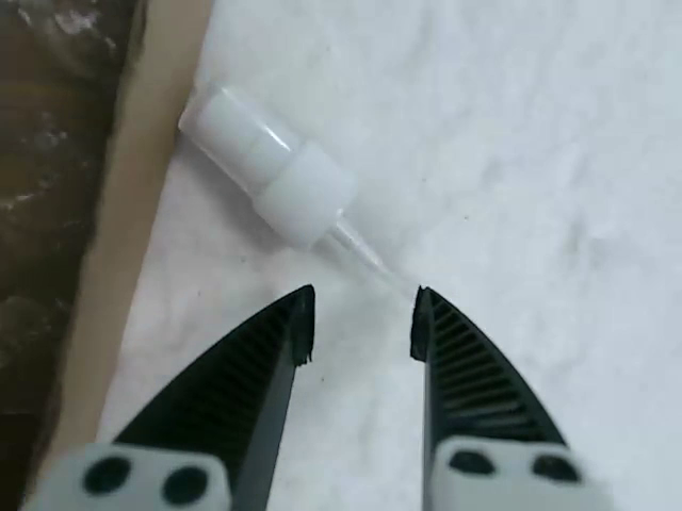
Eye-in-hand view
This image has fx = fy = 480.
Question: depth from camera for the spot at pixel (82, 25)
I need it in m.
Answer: 0.123 m

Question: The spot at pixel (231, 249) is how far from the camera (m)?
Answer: 0.138 m

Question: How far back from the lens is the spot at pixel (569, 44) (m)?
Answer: 0.133 m

